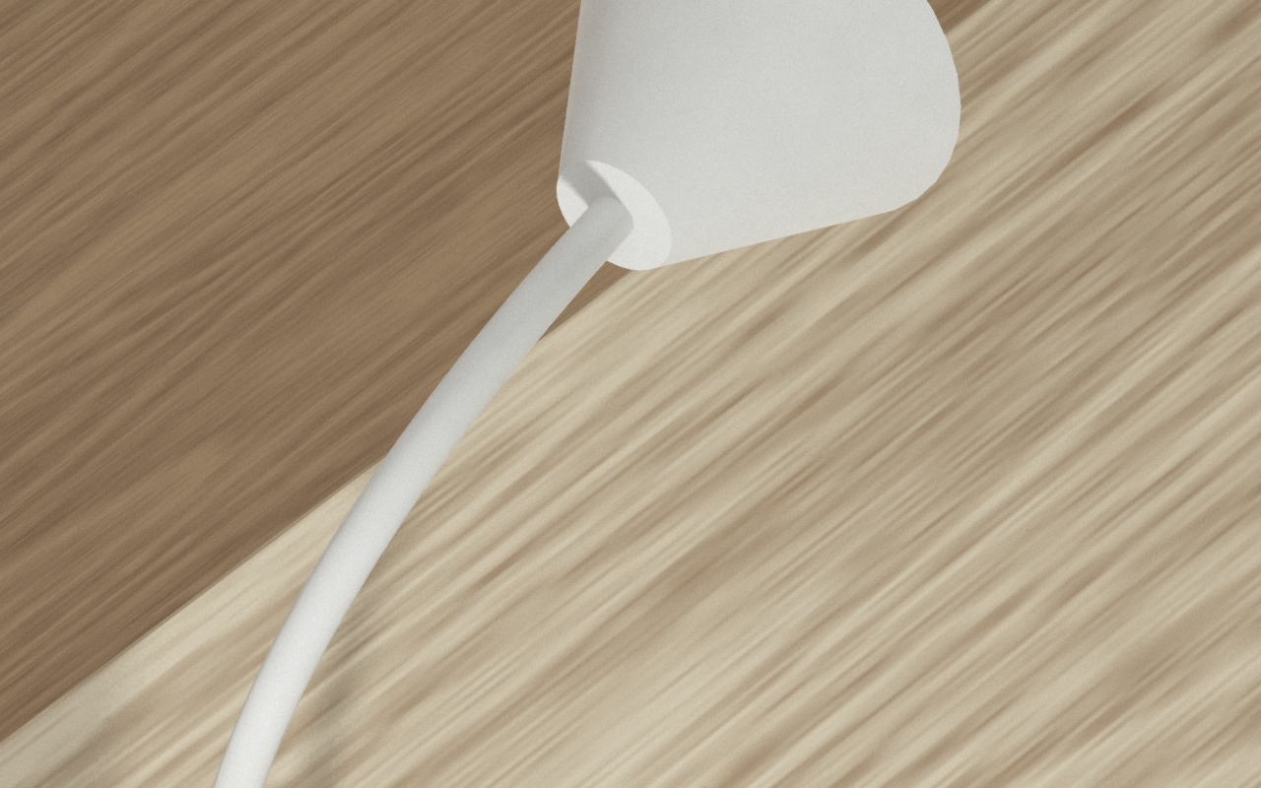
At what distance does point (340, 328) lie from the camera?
2122 millimetres

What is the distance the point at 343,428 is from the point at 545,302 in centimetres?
115.8

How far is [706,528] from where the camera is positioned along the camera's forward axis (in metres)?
1.36

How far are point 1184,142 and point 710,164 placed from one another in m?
0.48

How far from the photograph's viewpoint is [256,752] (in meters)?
0.97

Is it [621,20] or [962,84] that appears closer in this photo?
[621,20]

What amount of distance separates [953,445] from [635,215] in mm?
413

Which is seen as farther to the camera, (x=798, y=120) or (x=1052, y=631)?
(x=1052, y=631)

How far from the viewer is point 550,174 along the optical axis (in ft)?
7.05

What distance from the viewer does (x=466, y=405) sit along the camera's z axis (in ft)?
3.09

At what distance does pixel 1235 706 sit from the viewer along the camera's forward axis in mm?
1335

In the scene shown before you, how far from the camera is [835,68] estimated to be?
983 millimetres

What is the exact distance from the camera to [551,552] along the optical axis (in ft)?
4.44

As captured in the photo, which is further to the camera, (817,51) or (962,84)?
(962,84)

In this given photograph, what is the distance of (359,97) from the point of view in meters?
2.17

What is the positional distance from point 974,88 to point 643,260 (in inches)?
17.63

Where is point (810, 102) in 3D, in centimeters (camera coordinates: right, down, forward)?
(5.3, -8.5, 98.2)

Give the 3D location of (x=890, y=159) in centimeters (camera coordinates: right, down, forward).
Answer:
(7.8, -7.1, 100.8)

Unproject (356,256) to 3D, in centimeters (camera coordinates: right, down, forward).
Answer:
(-17.5, -8.7, 213.5)

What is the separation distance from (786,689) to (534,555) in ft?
0.38

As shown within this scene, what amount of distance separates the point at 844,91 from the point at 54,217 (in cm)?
123.5
